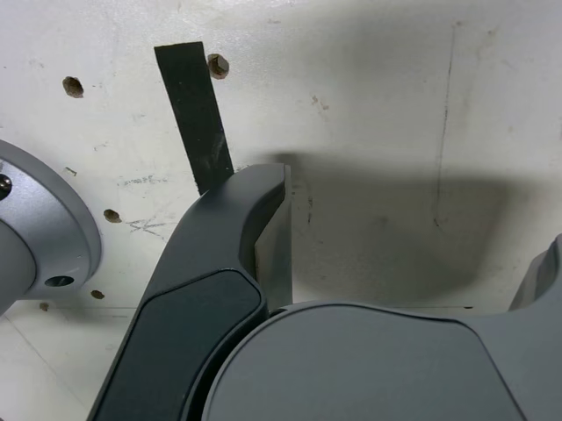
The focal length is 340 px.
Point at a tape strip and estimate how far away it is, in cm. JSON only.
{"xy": [195, 114], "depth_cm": 14.4}
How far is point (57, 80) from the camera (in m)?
0.14
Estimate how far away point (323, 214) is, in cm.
16.6
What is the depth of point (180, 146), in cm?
15.4
